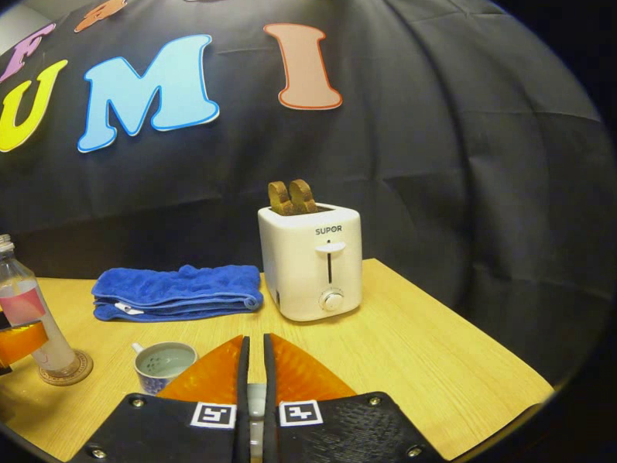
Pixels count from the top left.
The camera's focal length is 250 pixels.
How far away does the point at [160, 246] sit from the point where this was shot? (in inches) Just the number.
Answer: 18.3
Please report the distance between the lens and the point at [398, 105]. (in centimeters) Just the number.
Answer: 51.8
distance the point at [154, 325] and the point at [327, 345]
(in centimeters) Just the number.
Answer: 25.6
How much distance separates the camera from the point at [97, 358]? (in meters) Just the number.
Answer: 0.185
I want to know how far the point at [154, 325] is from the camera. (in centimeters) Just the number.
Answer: 29.6
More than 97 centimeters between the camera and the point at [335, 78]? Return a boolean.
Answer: False
